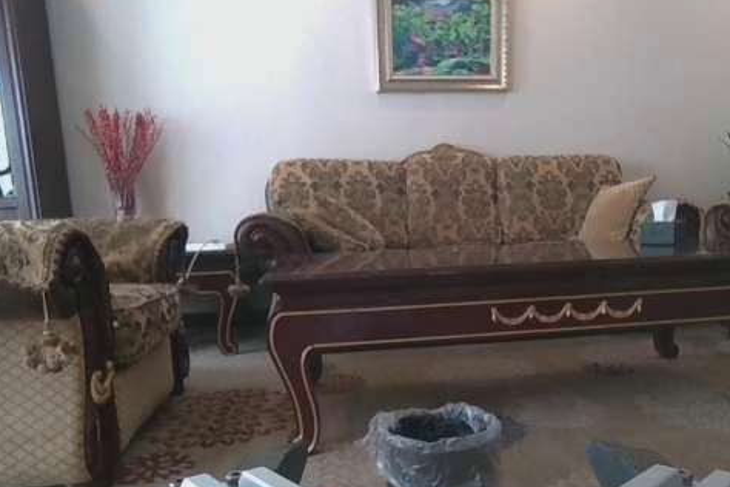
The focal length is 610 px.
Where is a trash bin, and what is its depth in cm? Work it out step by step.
Pixel: (435, 455)
Edge pixels: (371, 453), (496, 453)
Apparent size = 496 − 371 = 125 px
Actual size ≈ 23.2 cm
Distance = focal length × actual size ÷ apparent size = 610 × 23.2 ÷ 125 = 113.2 cm
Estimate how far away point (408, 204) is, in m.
3.465
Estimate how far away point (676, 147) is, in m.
3.947
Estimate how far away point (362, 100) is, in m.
3.629
